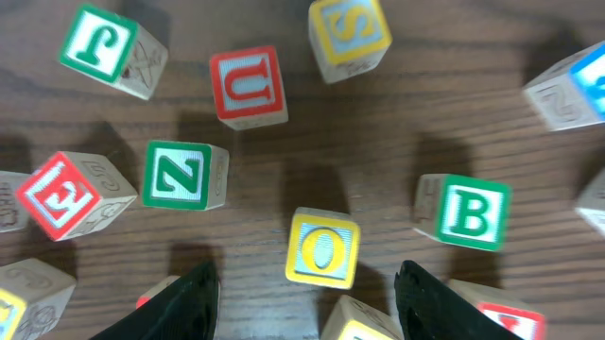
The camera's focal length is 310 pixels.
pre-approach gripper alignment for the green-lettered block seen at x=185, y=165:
52 mm left, 15 mm up
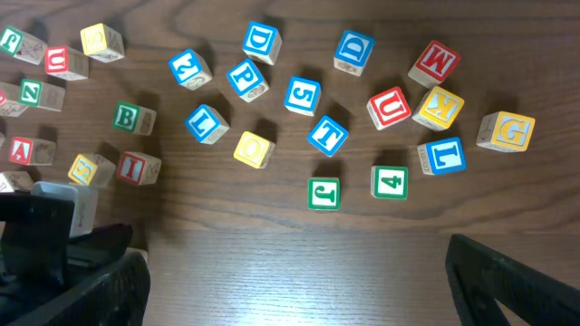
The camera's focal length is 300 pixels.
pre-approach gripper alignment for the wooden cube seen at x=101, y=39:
209 mm left, 61 mm up
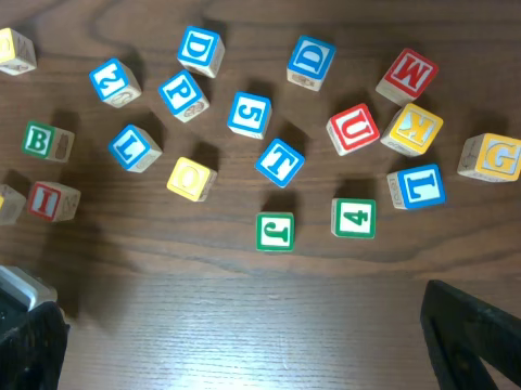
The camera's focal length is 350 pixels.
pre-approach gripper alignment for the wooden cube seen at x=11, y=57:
207 mm left, 51 mm up
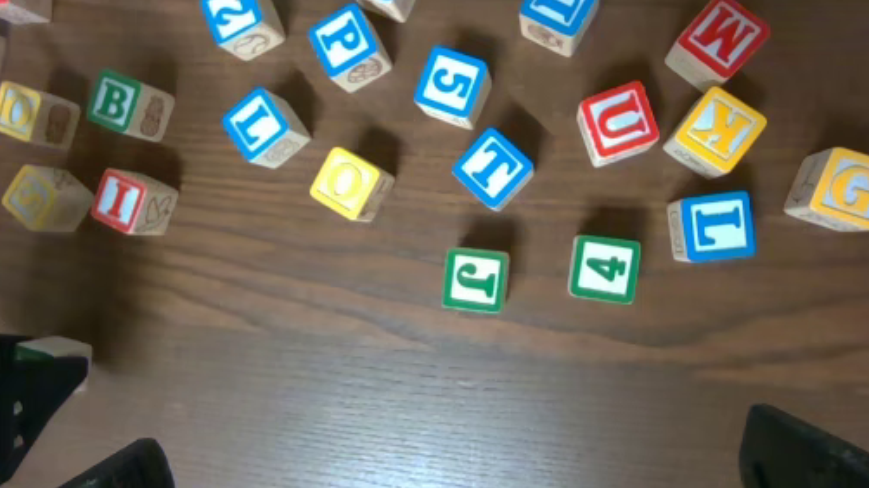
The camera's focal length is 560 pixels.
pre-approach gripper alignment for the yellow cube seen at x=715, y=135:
129 mm right, 17 mm up
